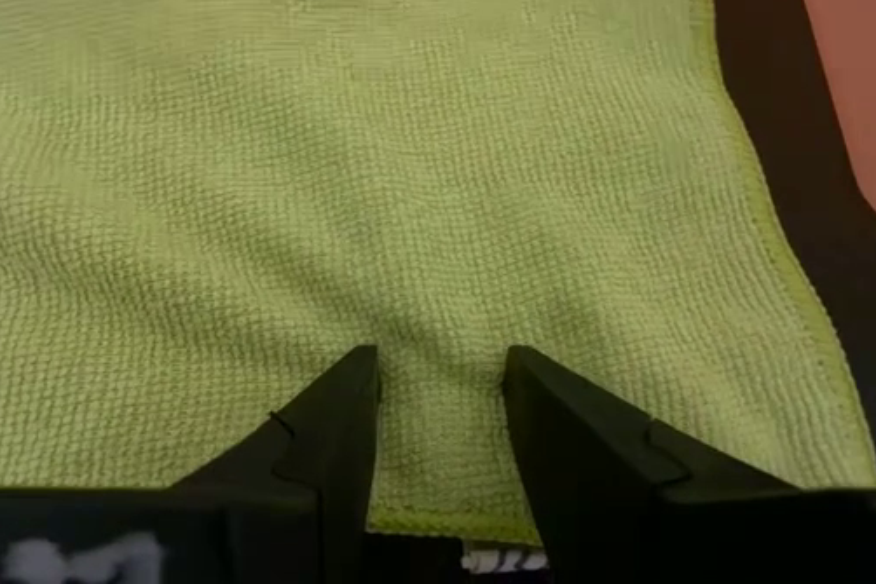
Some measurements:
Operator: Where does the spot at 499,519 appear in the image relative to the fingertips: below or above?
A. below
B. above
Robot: A
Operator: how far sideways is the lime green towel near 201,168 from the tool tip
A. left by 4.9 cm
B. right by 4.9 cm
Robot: A
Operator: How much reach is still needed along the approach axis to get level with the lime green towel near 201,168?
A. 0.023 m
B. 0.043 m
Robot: A
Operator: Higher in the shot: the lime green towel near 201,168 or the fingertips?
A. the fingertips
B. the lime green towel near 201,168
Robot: B
